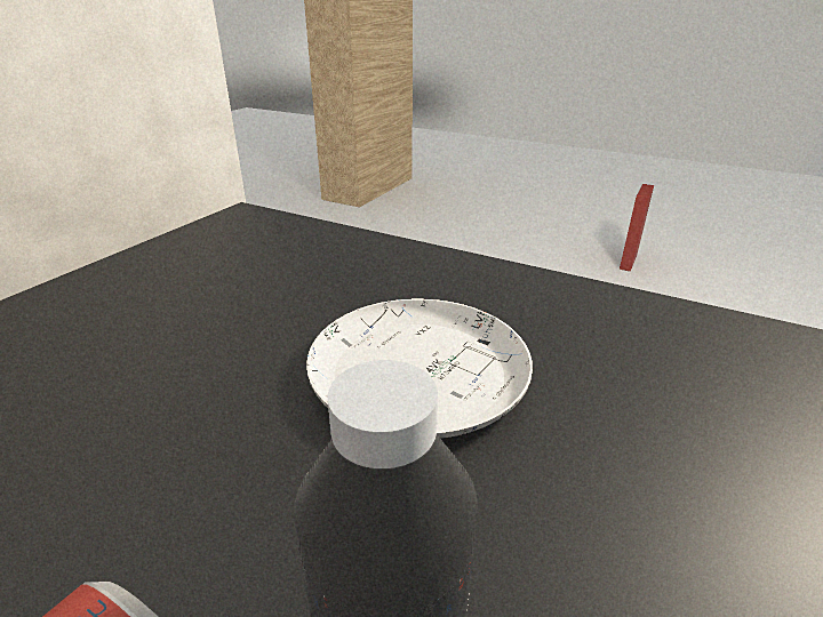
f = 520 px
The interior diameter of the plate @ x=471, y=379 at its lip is 15 centimetres.
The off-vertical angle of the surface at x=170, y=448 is 90°.
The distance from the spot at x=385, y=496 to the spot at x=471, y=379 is 23 centimetres.
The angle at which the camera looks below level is 31°.
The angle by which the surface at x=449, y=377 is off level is 0°.
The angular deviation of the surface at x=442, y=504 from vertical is 29°.
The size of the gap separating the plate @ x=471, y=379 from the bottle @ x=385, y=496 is 8 centimetres.
